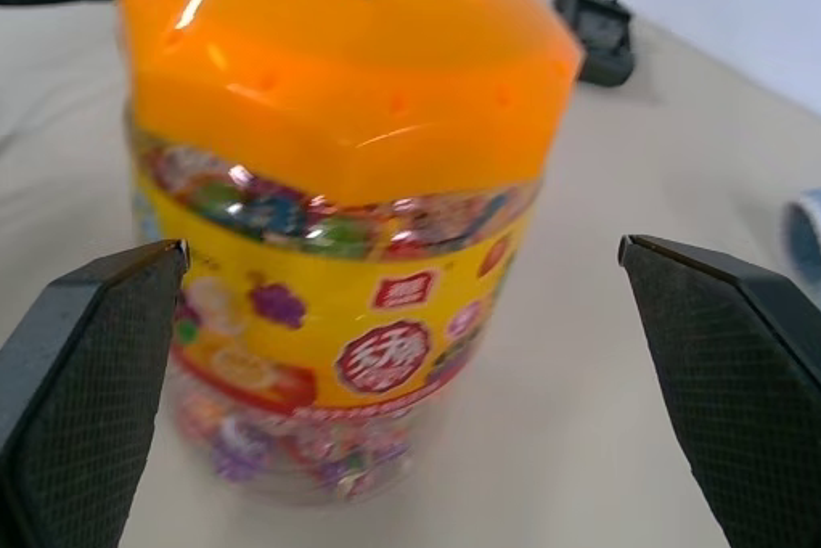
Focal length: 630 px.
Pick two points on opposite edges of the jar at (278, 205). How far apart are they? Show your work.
Physical span ≈ 11.2 cm
Edge pixels: (138, 215), (539, 189)
Span in the image = √((539 - 138)² + (215 - 189)²) = 402 px
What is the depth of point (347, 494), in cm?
24.8
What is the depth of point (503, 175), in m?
0.156
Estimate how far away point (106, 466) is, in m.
0.070
